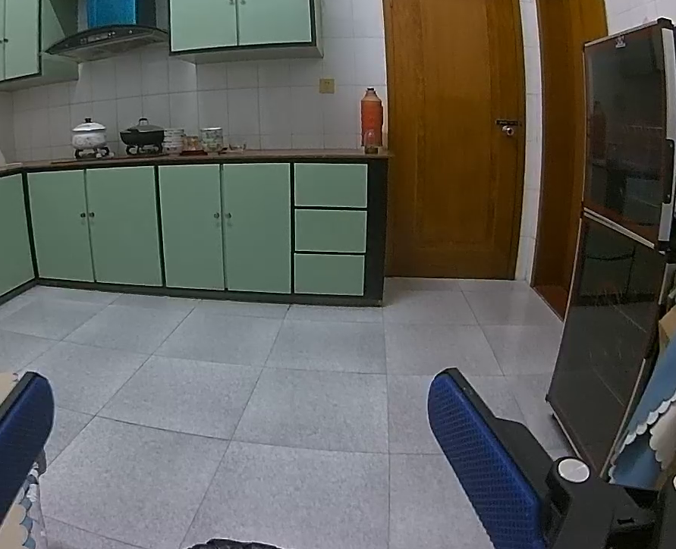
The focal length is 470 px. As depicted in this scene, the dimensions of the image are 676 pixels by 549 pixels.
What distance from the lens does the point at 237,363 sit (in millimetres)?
1881

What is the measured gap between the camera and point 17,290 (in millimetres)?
2418

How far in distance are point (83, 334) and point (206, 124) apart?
59.61 inches

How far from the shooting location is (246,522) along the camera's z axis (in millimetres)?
1064

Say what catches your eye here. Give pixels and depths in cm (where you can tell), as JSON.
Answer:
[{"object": "grey speckled tile floor", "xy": [241, 369], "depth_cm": 184.0}, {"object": "black glass-fronted fridge", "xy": [651, 210]}]

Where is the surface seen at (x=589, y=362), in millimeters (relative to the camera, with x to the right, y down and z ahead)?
(788, 276, 1270)

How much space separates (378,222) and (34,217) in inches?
81.79

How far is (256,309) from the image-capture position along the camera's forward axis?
246.0 cm

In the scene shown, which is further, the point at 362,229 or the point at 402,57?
the point at 402,57

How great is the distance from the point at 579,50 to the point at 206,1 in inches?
86.27

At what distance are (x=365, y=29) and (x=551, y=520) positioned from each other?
291.5 cm

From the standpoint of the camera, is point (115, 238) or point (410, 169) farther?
point (410, 169)

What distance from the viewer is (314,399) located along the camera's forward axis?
1664 mm

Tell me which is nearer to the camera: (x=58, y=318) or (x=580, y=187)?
(x=58, y=318)

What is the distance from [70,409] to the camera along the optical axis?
1420mm

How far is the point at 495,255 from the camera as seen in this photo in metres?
2.970

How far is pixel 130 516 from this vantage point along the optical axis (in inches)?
40.00

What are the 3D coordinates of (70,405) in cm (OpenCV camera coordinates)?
(-94.5, 50.1, 144.8)
